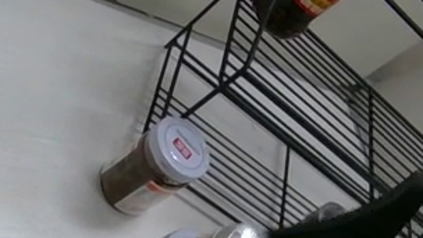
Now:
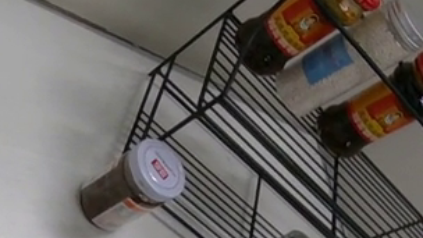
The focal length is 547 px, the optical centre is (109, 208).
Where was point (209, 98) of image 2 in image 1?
[231, 71]
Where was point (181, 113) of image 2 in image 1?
[203, 87]
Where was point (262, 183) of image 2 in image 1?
[291, 153]
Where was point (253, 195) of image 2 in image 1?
[283, 166]
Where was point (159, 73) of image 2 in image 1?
[176, 44]
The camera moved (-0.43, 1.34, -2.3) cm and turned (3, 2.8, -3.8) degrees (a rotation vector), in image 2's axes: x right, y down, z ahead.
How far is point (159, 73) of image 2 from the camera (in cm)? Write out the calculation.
Match in image 1: (176, 44)
Lens distortion: small
Without the rotation = (176, 44) rotated by (-3, -2.8, 3.8) degrees = (158, 79)
Disparity in y = 79 - 73 = 6 px, too small to triangulate
Estimated depth ≈ 72.1 cm
